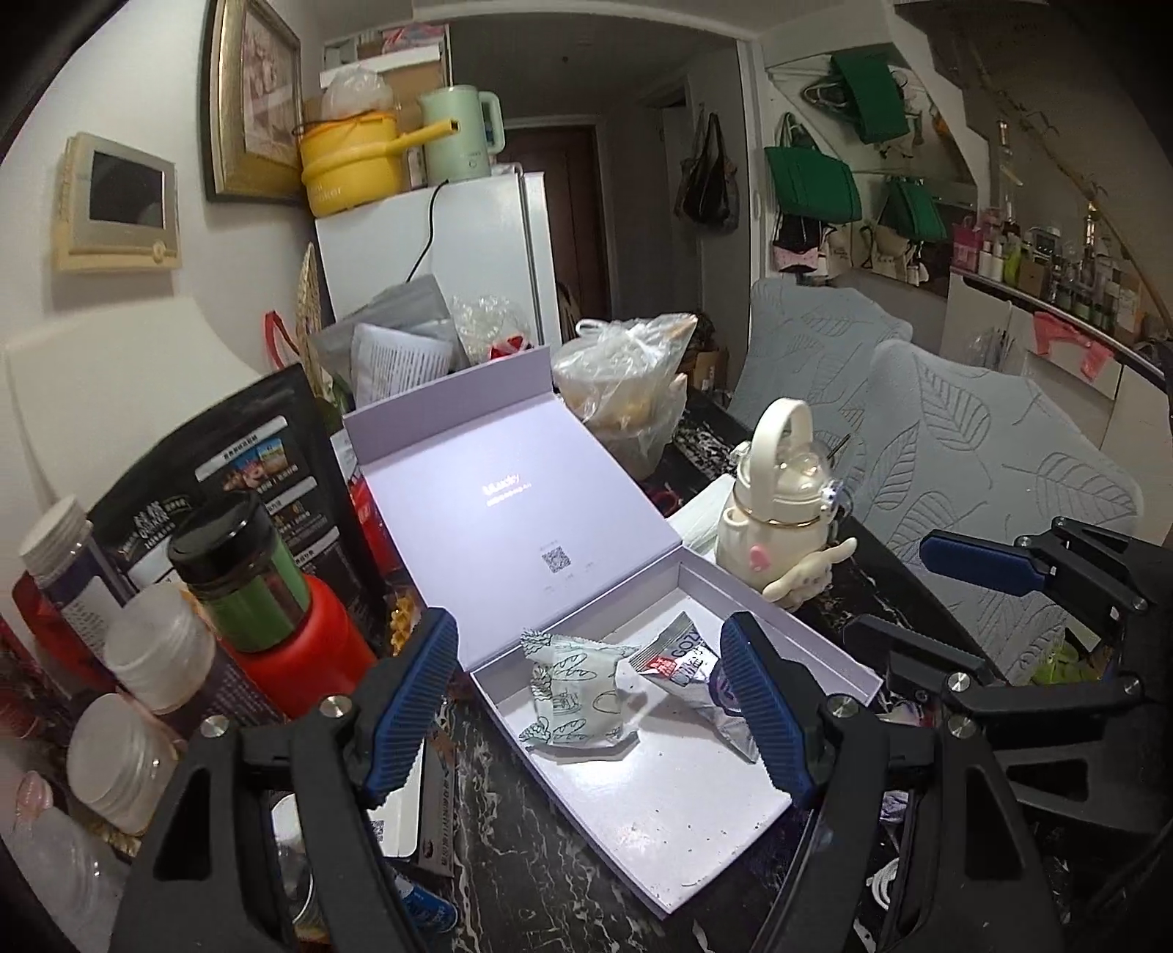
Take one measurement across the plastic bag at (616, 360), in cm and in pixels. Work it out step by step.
Real size ≈ 12.6 cm
Endpoints: (571, 341), (669, 383)
Size in the image = √((669 − 571)² + (383 − 341)²) = 107 px
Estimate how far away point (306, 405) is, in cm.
30.1
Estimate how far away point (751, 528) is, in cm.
33.4
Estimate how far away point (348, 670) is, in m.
0.254
